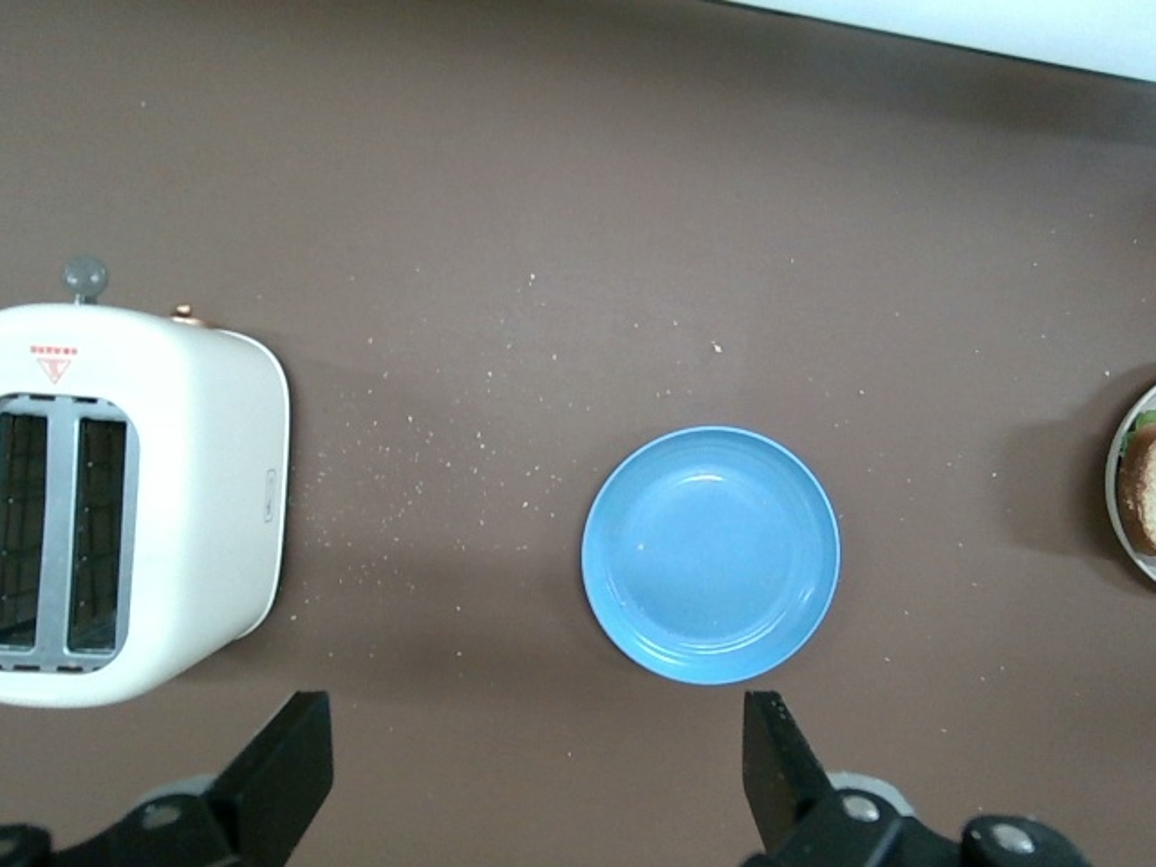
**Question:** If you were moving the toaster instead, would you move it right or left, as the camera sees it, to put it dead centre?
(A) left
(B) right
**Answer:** (B)

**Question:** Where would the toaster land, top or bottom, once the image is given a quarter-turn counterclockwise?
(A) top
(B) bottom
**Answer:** (B)

